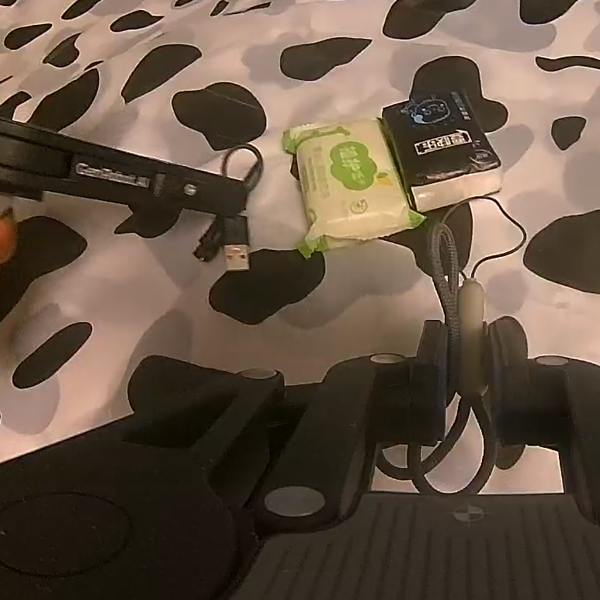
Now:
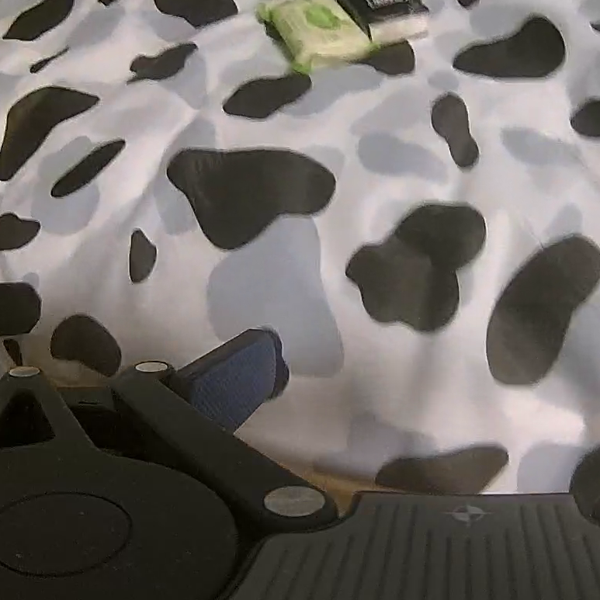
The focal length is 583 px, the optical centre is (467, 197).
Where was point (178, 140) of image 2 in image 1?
[149, 340]
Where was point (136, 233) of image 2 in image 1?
hidden
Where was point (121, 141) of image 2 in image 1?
[88, 325]
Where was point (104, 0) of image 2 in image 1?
[126, 93]
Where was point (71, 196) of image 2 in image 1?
[31, 391]
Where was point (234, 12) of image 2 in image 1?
[261, 129]
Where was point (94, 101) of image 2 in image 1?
[80, 250]
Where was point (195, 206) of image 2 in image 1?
hidden
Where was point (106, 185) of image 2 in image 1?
[66, 386]
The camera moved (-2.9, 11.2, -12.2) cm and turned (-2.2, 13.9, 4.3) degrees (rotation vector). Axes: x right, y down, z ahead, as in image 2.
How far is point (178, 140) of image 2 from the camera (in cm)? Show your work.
Match in image 1: (149, 340)
Lens distortion: too large to triangulate
Estimated depth ≈ 33.9 cm
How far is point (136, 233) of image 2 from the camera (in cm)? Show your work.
Match in image 1: hidden, so can't triangulate
Estimated depth ≈ 28.9 cm
